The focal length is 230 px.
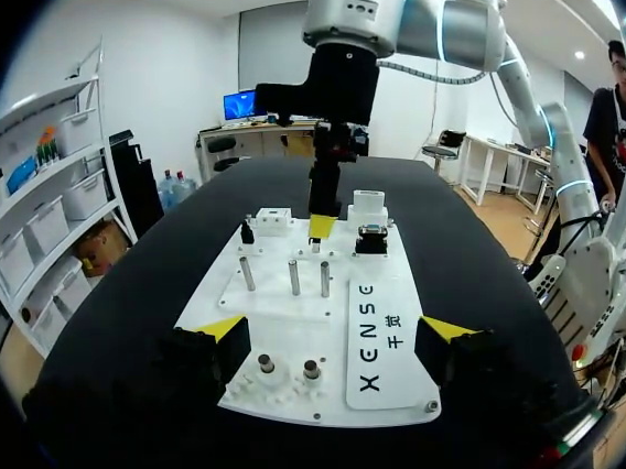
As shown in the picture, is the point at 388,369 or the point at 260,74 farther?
the point at 260,74

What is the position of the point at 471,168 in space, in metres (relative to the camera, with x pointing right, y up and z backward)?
(2.045, 0.869, -2.434)

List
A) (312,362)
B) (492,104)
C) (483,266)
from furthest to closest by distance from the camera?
(492,104), (483,266), (312,362)

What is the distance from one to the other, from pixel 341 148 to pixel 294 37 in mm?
3374

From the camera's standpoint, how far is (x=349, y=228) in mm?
348

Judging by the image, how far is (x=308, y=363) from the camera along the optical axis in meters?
0.13

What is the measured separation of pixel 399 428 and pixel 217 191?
587mm

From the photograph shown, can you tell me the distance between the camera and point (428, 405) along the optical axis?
0.12 m

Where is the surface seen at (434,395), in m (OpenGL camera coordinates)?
(0.090, -0.124, -0.127)

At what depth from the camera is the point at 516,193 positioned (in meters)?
2.47

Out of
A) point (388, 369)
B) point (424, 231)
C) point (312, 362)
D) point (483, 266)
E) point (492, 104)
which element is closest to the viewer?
point (312, 362)

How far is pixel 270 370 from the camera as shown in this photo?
0.13m

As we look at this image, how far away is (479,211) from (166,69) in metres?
3.68

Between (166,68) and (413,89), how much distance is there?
2.89 meters

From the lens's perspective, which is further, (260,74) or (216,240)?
(260,74)

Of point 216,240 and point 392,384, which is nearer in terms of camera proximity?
point 392,384

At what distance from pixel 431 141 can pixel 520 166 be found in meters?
1.52

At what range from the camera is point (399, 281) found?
0.808 feet

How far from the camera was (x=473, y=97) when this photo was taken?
6.537ft

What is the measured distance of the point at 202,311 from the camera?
0.718 feet

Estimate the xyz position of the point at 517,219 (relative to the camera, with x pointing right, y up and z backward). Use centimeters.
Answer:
(237.0, 17.9, -192.7)

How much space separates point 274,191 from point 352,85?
373mm

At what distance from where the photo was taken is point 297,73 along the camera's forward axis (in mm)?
2592
